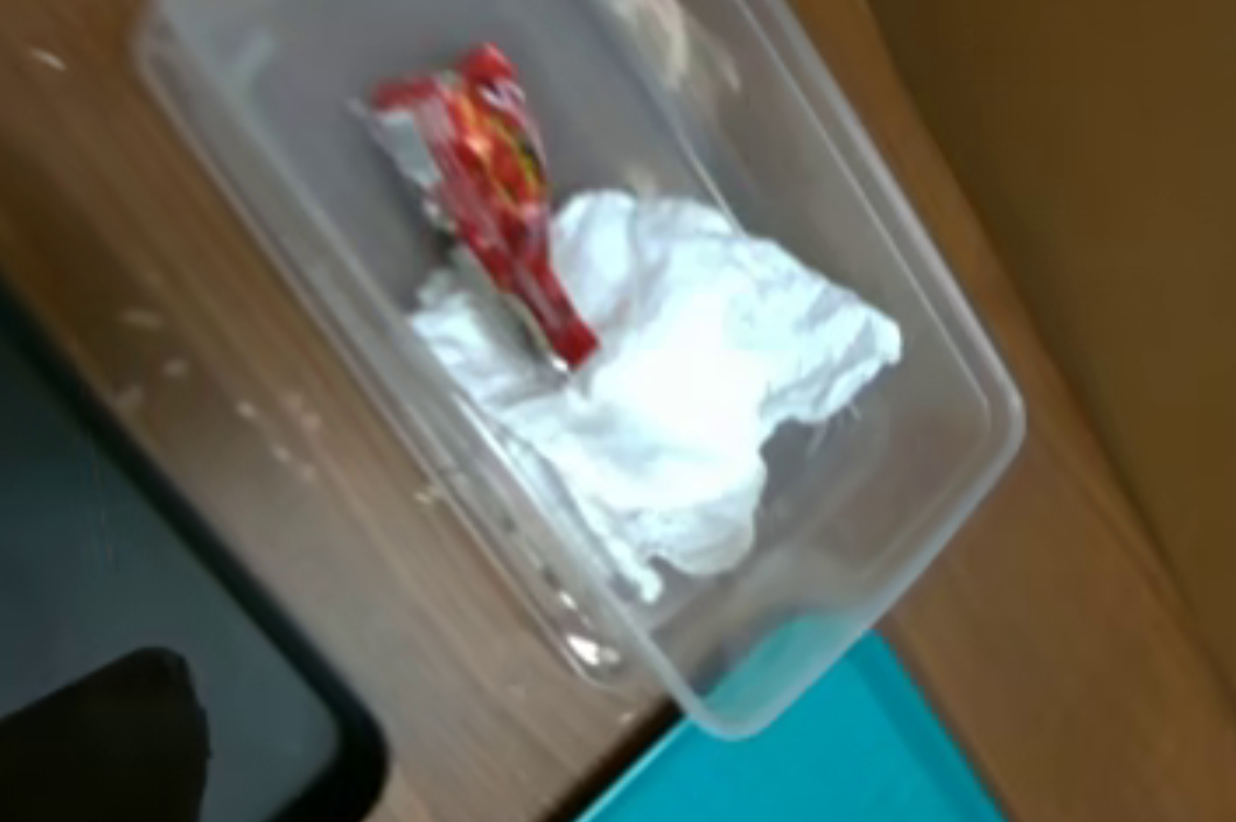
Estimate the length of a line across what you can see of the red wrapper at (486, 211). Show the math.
Real span ≈ 10.5 cm
Edges: (434, 76), (530, 324)
Span in pixels = √((530 - 434)² + (324 - 76)²) = 266 px
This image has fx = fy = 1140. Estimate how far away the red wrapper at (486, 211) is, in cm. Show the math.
Depth = focal length × real span / span in pixels = 1140 × 10.5 / 266 = 45.0 cm
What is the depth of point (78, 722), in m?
0.08
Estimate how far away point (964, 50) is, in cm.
56.0
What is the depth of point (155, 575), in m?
0.40
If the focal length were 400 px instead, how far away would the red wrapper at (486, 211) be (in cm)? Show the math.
Depth = focal length × real span / span in pixels = 400 × 10.5 / 266 = 15.8 cm
